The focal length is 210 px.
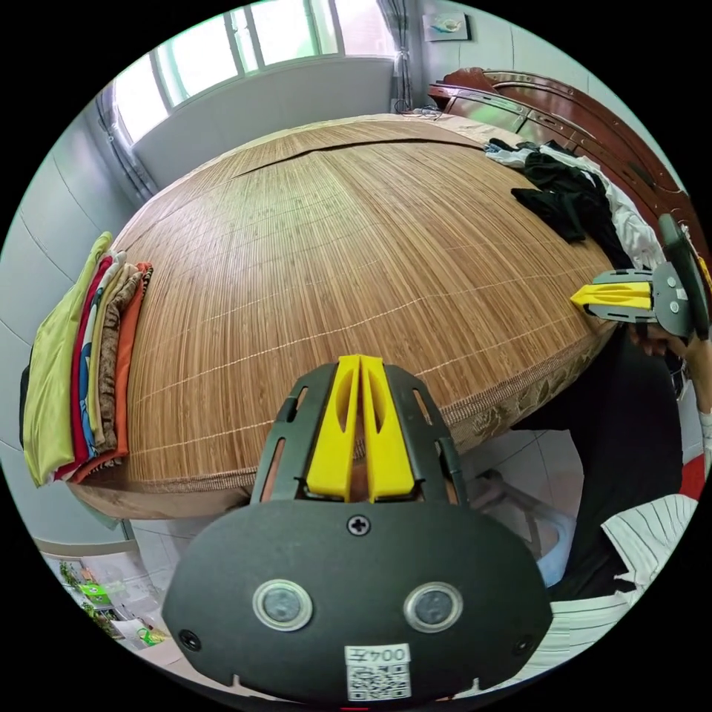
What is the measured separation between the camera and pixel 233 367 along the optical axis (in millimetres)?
272

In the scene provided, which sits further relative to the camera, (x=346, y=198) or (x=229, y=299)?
(x=346, y=198)

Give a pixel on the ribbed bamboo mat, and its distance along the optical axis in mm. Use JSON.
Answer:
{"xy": [356, 245], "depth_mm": 343}

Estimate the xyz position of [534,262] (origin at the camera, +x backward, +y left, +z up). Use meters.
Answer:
(-0.304, -0.359, 0.202)

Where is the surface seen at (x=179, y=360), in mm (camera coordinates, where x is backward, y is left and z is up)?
(-282, 307, 4)

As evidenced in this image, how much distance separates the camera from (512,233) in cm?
34.0

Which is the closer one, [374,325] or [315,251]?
[374,325]

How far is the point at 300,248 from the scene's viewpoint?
13.93 inches

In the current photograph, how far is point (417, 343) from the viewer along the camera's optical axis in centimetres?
25.9

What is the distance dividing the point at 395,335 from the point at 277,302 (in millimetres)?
190

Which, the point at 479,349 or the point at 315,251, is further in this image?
the point at 315,251

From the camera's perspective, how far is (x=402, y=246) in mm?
333

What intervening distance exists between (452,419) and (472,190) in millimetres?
625

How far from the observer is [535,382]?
23.0 centimetres

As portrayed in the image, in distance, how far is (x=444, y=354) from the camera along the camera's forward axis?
250mm

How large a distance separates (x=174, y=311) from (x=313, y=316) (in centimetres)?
32.4

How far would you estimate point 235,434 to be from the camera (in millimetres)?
236

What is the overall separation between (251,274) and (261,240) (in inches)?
4.21
